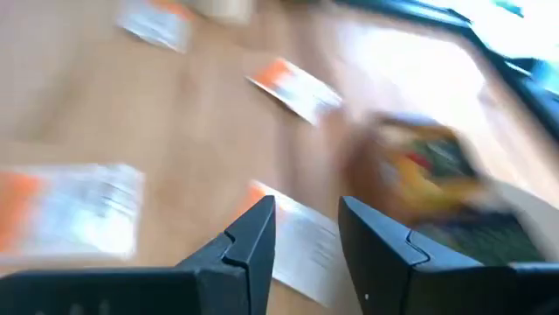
Gripper-frame vertical error to the packet at (300, 241)? I need it in millimetres. No need to be exact. Use signs: + is up.
-83

What forward advance puts the fingertips level with the packet at (300, 241)? I need it in millimetres. No need to be exact.
90

